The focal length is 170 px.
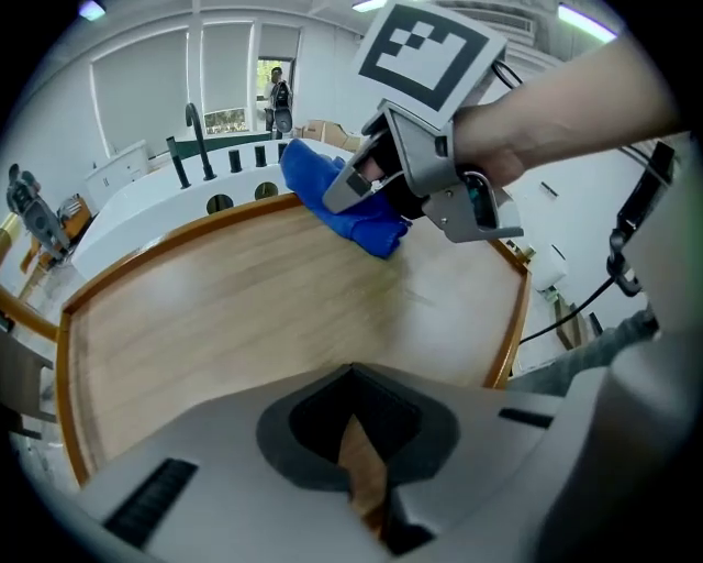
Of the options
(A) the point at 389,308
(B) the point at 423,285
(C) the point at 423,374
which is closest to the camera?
(C) the point at 423,374

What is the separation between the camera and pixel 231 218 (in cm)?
14.8

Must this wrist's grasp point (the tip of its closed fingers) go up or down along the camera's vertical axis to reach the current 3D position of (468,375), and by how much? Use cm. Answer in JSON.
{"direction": "down", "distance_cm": 2.8}

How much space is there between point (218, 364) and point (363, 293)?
0.405 ft

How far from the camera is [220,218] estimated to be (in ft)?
0.458

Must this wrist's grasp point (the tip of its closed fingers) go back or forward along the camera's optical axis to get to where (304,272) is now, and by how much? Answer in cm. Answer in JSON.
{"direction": "forward", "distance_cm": 3.3}

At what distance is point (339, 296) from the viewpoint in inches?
5.42

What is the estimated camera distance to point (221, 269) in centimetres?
12.5

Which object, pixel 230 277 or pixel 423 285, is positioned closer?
pixel 230 277

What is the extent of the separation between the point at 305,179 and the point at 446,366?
22.7 centimetres

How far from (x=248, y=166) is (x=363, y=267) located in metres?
0.736

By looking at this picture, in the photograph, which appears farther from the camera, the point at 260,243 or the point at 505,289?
the point at 505,289

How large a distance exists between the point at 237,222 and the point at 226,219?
1.3 centimetres

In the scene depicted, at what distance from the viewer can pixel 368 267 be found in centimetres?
16.1

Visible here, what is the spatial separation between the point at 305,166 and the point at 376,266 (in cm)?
13.1

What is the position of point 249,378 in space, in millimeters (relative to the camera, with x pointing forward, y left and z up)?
(89, 65, -62)

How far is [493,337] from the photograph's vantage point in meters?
0.146

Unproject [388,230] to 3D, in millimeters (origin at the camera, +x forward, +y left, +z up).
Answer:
(158, -37, 52)

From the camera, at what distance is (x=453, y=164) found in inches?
2.77

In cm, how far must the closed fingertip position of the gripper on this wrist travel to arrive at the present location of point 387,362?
2.0

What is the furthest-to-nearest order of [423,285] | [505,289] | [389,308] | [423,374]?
[505,289], [423,285], [389,308], [423,374]

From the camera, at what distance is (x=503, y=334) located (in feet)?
0.492

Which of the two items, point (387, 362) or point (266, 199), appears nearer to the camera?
point (387, 362)

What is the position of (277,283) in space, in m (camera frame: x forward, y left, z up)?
(0.132, 0.061, 0.000)

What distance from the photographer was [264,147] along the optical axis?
502 millimetres

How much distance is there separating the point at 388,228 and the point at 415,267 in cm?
5.4

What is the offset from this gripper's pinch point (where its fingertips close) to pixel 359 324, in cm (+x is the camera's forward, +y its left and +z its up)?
(1.7, 0.1, 2.1)
